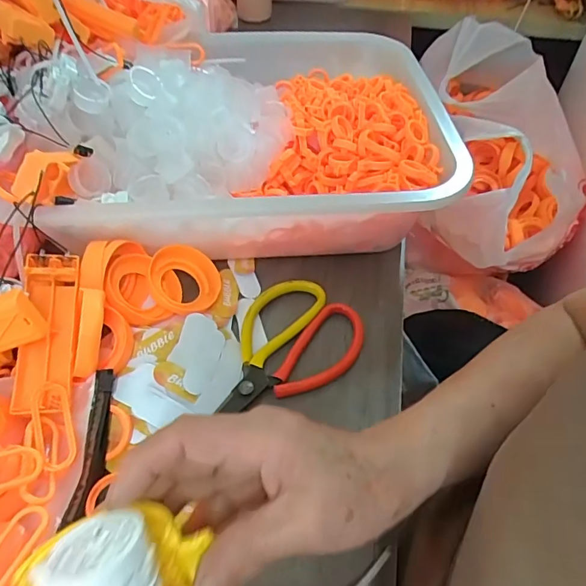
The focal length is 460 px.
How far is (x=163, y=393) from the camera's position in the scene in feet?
1.028

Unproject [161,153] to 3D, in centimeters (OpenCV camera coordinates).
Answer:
(-10.8, -11.5, 38.0)

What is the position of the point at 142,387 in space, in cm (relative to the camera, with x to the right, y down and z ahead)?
(-10.2, 6.5, 31.6)

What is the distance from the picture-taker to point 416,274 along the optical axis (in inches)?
27.66

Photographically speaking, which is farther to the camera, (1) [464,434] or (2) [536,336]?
(2) [536,336]

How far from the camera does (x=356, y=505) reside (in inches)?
7.51

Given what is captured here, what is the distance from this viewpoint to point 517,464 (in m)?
0.193

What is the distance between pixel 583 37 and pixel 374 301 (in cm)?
70.6

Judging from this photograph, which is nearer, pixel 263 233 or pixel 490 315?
pixel 263 233

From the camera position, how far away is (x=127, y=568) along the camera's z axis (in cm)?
16.3

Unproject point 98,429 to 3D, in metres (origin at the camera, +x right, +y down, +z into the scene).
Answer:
(-0.121, 0.084, 0.288)

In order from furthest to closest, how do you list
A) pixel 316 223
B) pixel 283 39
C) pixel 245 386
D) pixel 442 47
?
pixel 442 47 → pixel 283 39 → pixel 316 223 → pixel 245 386

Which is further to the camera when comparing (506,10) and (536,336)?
(506,10)

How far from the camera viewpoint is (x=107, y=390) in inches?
11.90

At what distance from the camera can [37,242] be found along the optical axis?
1.065 ft

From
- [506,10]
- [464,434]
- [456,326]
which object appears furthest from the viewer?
[506,10]

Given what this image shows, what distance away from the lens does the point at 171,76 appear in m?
0.403

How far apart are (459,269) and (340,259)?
36.0cm

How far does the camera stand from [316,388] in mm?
333

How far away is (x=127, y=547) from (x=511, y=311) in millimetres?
602

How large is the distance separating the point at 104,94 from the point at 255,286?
206 millimetres

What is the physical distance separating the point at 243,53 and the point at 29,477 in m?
0.447

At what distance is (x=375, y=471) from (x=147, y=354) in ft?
0.641
